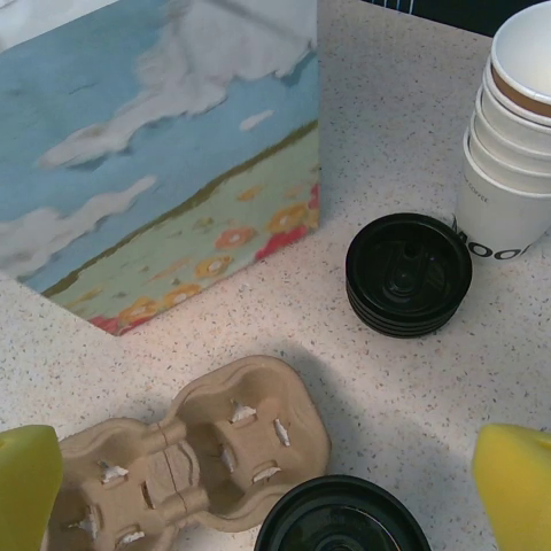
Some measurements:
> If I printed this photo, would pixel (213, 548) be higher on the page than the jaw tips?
No.
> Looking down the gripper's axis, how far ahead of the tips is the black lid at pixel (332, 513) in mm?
Estimated 80 millimeters.
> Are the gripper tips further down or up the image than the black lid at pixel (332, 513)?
In the image, the gripper tips appear further up.
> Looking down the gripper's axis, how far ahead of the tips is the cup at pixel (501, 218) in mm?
Estimated 235 millimeters.
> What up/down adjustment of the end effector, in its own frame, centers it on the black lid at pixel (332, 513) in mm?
Should be 130 millimeters down.
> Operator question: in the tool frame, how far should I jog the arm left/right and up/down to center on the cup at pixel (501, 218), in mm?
Move 169 millimeters to the right and 28 millimeters down.
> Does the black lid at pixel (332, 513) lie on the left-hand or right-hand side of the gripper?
My answer: right.
